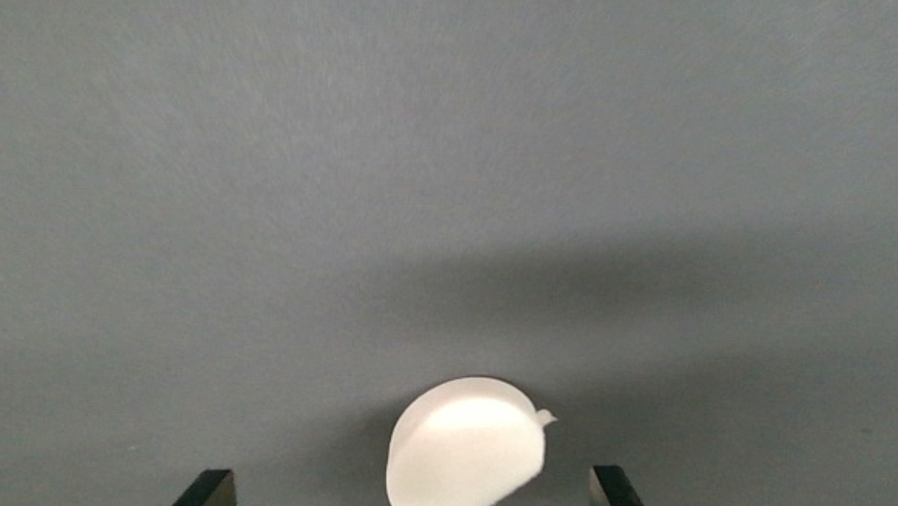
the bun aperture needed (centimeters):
7
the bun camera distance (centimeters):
23
